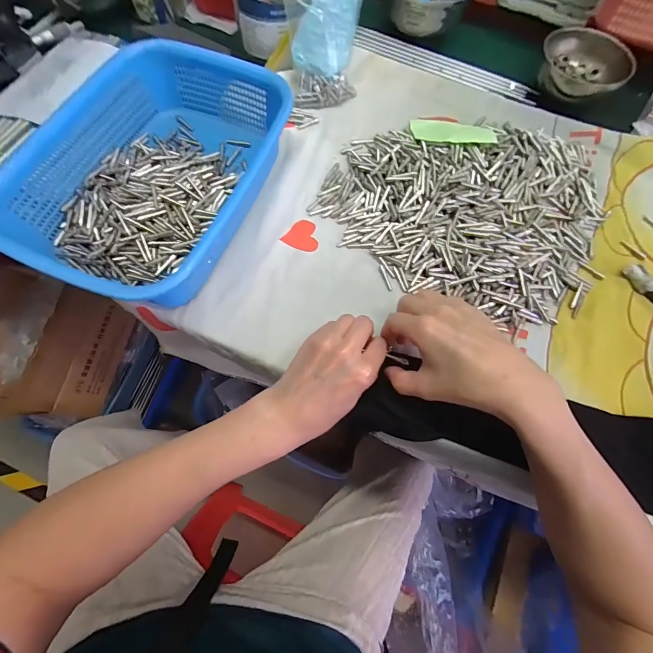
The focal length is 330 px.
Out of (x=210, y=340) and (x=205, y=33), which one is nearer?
(x=210, y=340)

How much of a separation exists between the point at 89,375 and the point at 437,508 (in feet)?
2.788

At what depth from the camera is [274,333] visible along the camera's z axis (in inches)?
12.79

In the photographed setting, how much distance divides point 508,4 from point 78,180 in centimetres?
61.9

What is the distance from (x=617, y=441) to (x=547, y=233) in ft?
0.698

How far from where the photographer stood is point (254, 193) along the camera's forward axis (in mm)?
367

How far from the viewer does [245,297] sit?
0.329 meters

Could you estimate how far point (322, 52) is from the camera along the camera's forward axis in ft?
1.270

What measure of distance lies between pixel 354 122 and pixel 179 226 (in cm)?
25.8

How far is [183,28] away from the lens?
0.455 meters

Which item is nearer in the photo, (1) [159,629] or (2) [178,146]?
(1) [159,629]

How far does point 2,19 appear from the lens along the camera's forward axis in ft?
1.282

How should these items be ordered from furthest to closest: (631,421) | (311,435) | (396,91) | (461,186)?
(396,91), (461,186), (631,421), (311,435)

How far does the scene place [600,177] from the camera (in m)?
0.410

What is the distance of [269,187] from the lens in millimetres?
373

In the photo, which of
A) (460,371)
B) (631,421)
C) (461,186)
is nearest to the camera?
(460,371)

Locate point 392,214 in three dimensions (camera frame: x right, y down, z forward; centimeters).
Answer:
(7.0, -12.3, 36.4)

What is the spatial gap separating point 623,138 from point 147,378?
106.0cm

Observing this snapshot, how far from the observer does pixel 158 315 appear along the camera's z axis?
32.2cm

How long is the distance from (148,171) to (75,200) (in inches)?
3.22

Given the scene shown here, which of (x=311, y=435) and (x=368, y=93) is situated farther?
(x=368, y=93)

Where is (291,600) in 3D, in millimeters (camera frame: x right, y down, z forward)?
(-45, 340, 420)

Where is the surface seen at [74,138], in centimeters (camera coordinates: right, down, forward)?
(-26.1, -19.4, 32.5)
